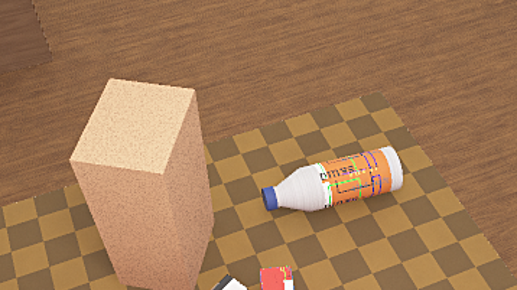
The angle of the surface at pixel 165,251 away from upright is 0 degrees.
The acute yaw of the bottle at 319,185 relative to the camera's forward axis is 76 degrees.
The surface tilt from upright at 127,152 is 90 degrees.
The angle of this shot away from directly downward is 42 degrees.
